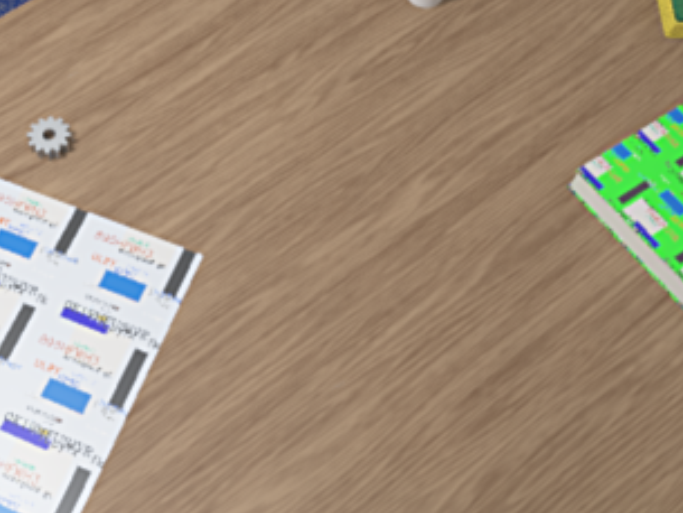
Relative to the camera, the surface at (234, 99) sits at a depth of 0.878m.
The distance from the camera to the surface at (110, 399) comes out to 0.742m.
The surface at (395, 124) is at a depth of 0.882m.
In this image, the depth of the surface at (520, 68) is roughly 0.923m.
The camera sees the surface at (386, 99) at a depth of 0.893m.
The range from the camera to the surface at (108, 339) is 0.764m.
